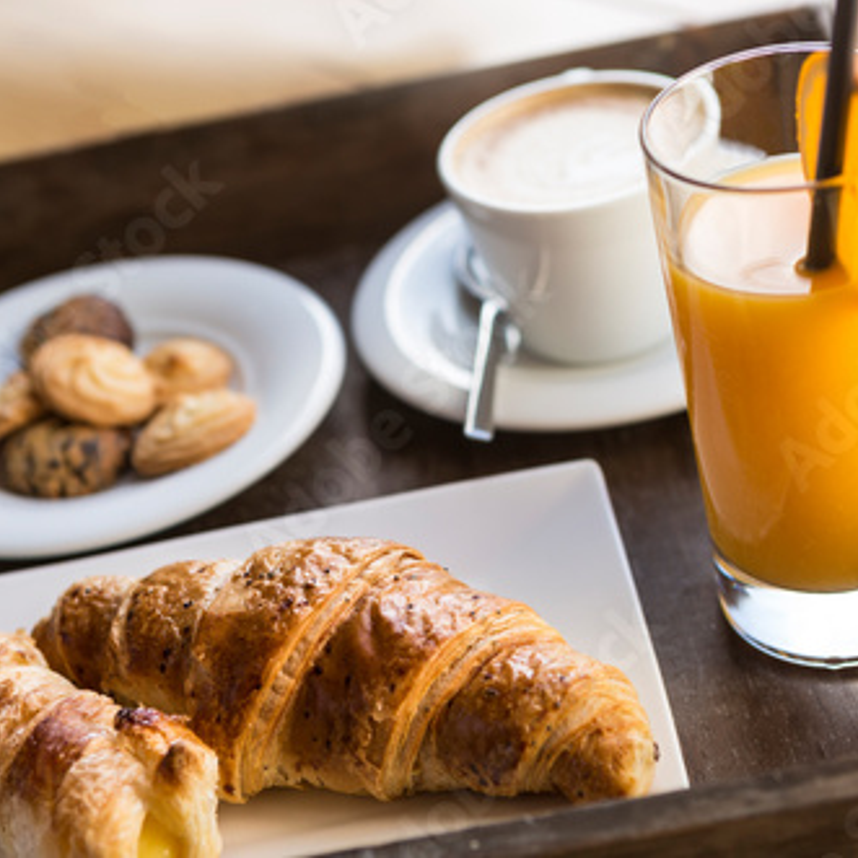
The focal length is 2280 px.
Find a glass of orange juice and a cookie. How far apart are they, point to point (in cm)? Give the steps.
Glass of orange juice: at (817, 346), depth: about 49.5 cm
Cookie: at (193, 431), depth: about 63.9 cm
Gap across the image: about 15.2 cm
Depth gap = 63.9 - 49.5 = 14.4 cm
Total distance = sqrt(gap across the image^2 + depth gap^2) = sqrt(15.2^2 + 14.4^2) = 20.9 cm
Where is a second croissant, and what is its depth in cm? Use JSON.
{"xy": [356, 675], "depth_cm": 51.4}
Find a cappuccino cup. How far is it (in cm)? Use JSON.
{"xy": [563, 211], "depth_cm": 61.6}
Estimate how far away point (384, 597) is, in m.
0.524
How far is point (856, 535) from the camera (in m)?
0.524
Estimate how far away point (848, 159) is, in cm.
47.8
